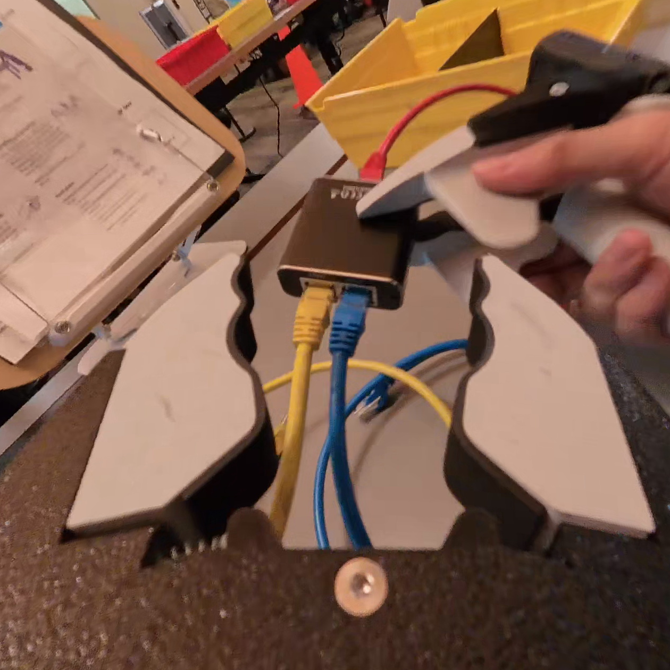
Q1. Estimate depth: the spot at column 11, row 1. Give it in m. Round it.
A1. The camera is 0.41 meters from the spot at column 11, row 1.

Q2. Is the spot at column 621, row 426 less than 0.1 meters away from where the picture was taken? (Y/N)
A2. Y

